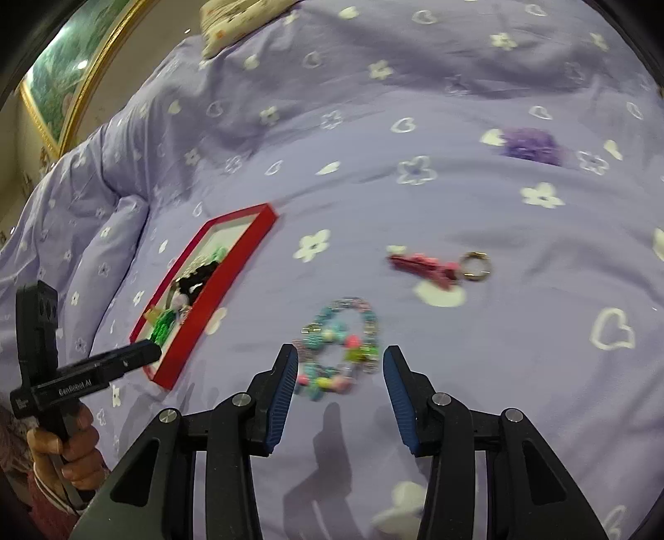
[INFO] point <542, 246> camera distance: 150mm
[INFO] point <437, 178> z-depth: 246mm
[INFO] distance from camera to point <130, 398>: 263mm
